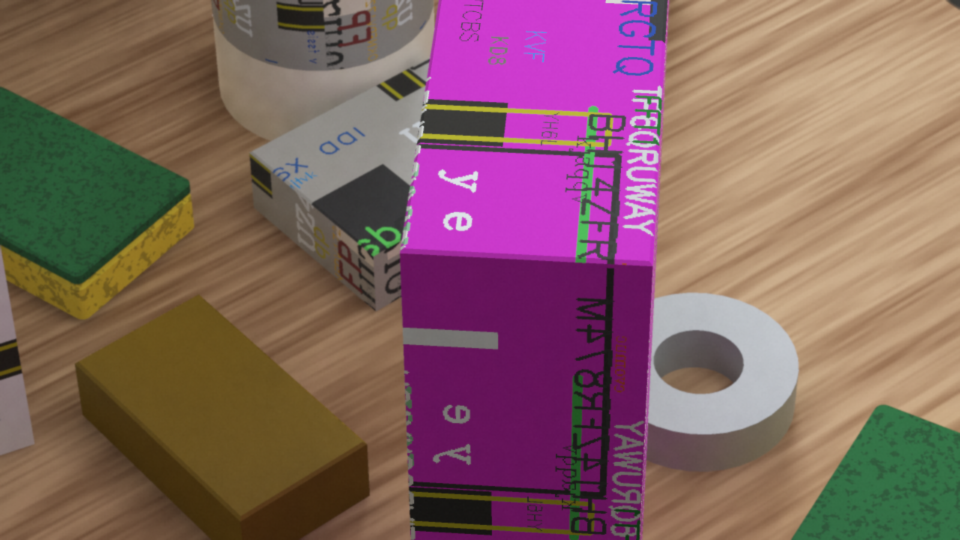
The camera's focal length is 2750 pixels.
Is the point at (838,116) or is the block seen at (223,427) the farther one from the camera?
the point at (838,116)
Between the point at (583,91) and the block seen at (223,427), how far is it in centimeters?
33.2 cm
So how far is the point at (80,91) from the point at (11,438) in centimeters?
19.9 cm
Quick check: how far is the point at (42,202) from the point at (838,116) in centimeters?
31.7 cm
